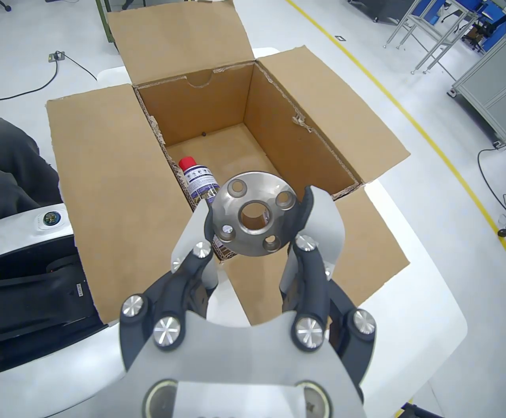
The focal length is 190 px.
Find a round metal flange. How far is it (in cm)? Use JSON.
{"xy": [262, 232], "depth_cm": 11.7}
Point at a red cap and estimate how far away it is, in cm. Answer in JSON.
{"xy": [188, 164], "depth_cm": 36.5}
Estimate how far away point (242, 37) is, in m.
0.341
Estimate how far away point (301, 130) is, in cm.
33.2
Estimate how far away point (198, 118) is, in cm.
40.5
